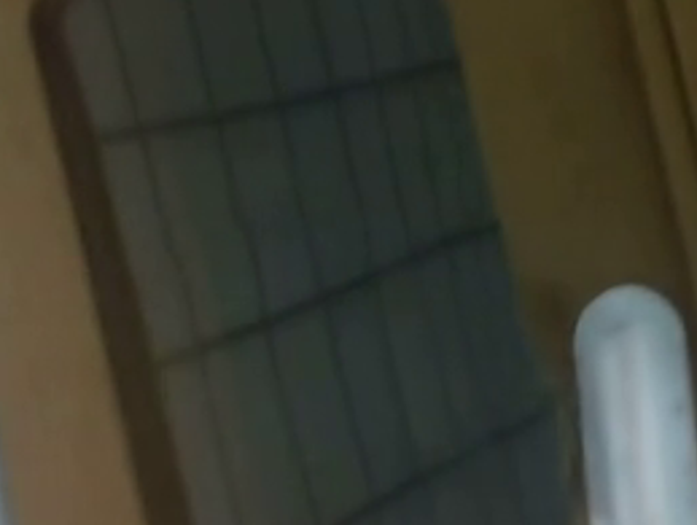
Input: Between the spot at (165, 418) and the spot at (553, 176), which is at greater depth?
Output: the spot at (165, 418)
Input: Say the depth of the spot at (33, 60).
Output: about 269mm
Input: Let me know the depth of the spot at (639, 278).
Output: about 216mm
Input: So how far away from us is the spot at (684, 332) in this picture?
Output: about 213mm
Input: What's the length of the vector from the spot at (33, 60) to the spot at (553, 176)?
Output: about 95mm
